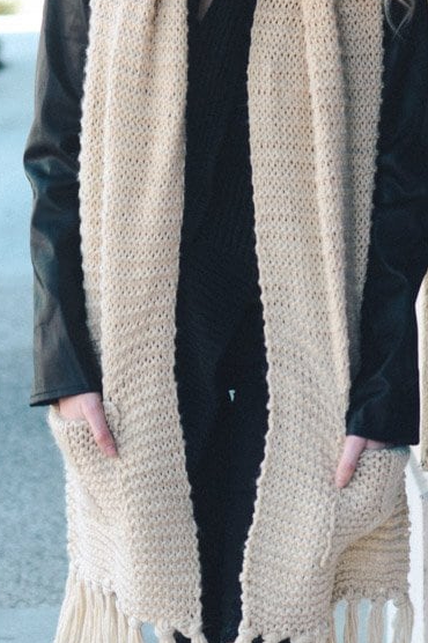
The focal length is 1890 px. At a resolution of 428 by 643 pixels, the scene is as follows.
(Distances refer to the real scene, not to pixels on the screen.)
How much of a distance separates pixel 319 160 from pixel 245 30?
8.5 inches

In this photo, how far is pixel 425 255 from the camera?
2623mm

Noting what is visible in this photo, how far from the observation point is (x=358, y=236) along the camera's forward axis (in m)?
2.59

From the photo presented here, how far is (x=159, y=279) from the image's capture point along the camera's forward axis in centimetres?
256

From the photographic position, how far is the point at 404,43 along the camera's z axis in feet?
8.51

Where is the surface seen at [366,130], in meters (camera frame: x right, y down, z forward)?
(0.21, -0.26, 2.58)

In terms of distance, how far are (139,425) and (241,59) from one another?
0.52 m

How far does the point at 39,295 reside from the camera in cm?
263

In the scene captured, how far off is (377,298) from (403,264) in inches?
2.3

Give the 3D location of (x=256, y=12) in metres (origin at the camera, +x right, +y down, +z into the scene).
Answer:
(0.06, -0.42, 2.56)

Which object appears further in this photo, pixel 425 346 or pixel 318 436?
pixel 425 346

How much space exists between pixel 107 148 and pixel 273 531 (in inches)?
22.3

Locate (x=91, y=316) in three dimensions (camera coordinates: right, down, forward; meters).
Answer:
(-0.17, -0.01, 2.63)

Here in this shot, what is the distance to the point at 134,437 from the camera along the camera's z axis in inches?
102

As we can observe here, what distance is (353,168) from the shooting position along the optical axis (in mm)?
2575

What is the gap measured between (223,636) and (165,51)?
820 millimetres

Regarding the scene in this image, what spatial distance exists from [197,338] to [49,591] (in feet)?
8.16

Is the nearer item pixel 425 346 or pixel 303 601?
pixel 303 601

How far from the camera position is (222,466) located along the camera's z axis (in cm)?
269

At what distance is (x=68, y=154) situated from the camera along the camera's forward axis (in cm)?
265
